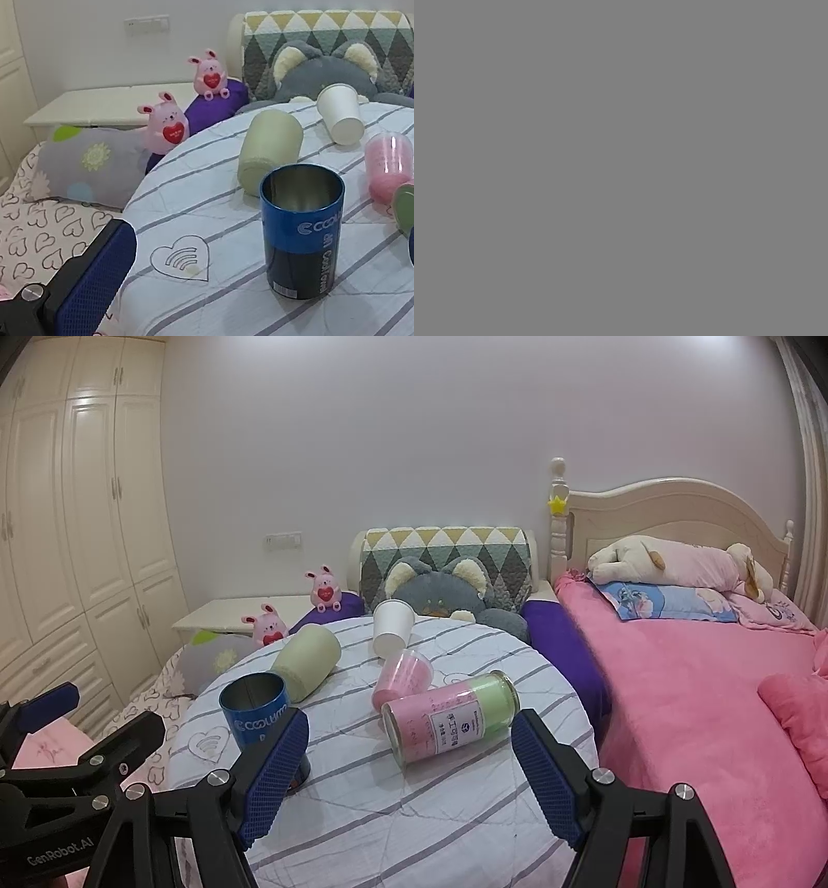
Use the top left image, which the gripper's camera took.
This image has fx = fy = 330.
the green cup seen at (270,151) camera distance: 0.39 metres
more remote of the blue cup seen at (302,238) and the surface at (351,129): the surface at (351,129)
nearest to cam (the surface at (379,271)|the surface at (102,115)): the surface at (379,271)
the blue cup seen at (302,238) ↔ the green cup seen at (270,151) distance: 0.17 metres
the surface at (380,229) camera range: 0.32 metres
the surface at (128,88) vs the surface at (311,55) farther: the surface at (128,88)
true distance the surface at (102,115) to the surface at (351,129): 1.17 metres
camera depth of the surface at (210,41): 1.40 metres
